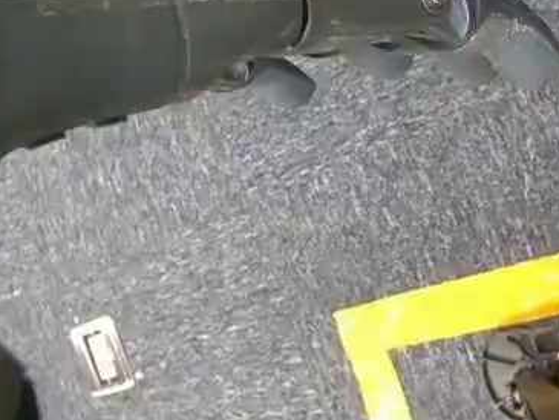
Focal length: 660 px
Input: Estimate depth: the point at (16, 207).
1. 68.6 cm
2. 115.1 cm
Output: 2. 115.1 cm
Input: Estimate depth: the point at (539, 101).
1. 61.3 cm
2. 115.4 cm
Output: 1. 61.3 cm
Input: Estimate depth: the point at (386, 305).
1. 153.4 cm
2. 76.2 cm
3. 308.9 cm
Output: 2. 76.2 cm
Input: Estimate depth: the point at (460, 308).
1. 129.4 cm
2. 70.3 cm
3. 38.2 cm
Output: 2. 70.3 cm
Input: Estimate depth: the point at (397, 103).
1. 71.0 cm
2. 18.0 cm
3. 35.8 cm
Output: 1. 71.0 cm
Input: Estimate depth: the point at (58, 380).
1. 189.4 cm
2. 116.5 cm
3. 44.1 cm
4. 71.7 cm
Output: 2. 116.5 cm
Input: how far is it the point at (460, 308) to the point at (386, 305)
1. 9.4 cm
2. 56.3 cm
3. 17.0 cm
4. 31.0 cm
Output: 1. 9.4 cm
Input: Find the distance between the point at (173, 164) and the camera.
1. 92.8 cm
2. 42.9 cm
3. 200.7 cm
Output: 1. 92.8 cm
